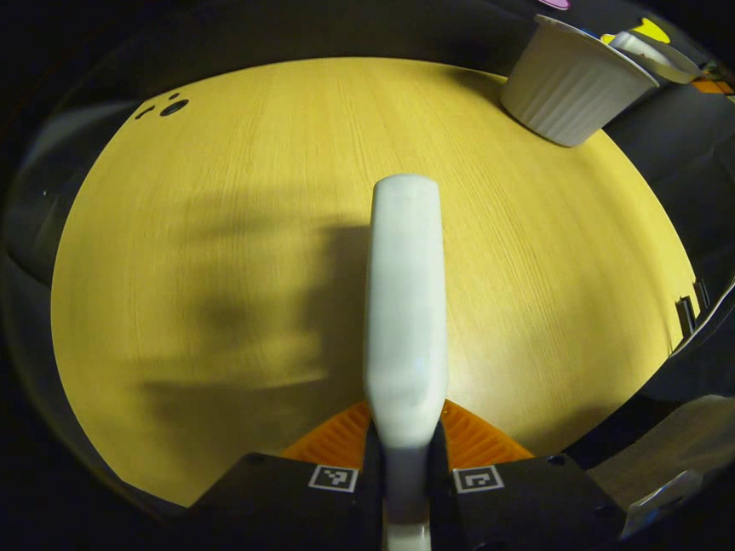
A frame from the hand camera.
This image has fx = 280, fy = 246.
extra depth of pixel (253,361) over pixel (390,249) (cm) = 6.4
lens-to-pixel (554,364) distance (cm) = 19.4
pixel (508,152) vs pixel (580,390) nearer = pixel (580,390)
